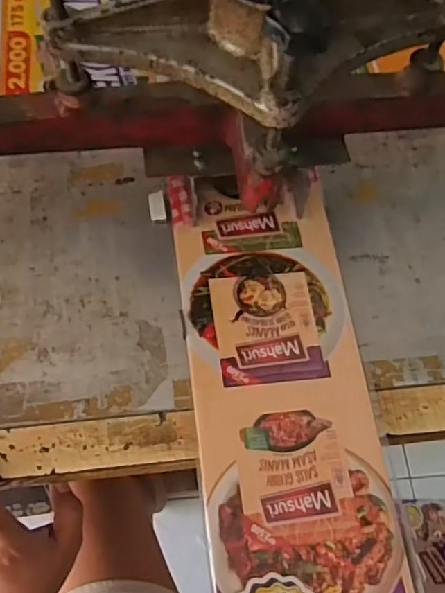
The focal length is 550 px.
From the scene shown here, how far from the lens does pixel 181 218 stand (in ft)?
1.48

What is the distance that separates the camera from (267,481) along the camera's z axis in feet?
1.17

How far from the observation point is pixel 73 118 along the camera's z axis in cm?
38.9

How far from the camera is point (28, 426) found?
0.36 m

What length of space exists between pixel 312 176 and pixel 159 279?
0.16 m

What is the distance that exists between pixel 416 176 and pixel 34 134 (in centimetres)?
31.4

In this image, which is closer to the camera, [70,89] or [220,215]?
[70,89]

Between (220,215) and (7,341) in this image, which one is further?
(220,215)

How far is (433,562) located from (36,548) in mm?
1023

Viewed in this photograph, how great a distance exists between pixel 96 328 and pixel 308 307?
0.524 ft

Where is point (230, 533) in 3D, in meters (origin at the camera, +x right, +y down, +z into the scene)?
(0.005, 0.155, 0.337)

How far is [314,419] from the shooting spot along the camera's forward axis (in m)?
0.38

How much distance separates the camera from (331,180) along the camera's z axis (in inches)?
19.04

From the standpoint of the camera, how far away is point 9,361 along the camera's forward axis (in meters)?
0.38

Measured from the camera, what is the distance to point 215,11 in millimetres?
341

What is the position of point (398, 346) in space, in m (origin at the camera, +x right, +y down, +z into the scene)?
(0.131, 0.040, 0.415)

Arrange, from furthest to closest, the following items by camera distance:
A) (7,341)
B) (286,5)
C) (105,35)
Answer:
(7,341)
(105,35)
(286,5)

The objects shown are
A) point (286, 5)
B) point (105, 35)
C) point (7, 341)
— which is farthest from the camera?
point (7, 341)

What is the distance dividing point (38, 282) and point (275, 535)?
25.2 cm

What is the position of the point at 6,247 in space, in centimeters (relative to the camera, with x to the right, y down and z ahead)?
(-16.9, -3.5, 42.9)

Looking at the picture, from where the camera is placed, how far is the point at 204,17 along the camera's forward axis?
13.72 inches

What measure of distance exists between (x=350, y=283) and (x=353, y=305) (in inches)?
0.73

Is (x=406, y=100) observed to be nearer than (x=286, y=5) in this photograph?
No
